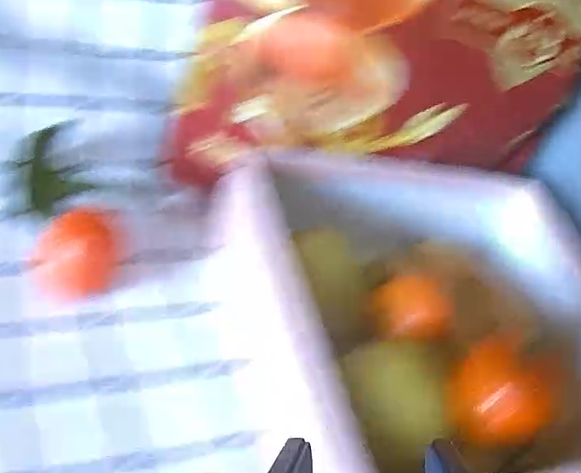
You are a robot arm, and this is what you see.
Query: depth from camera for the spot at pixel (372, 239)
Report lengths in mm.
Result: 368 mm
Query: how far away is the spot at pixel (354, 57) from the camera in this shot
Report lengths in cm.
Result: 31.3 cm
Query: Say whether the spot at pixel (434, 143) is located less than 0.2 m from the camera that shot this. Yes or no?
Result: no
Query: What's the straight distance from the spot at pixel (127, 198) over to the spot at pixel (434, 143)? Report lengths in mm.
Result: 184 mm
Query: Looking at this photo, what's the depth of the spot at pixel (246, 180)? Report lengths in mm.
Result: 300 mm
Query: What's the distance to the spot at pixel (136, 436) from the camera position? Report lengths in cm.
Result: 24.8 cm
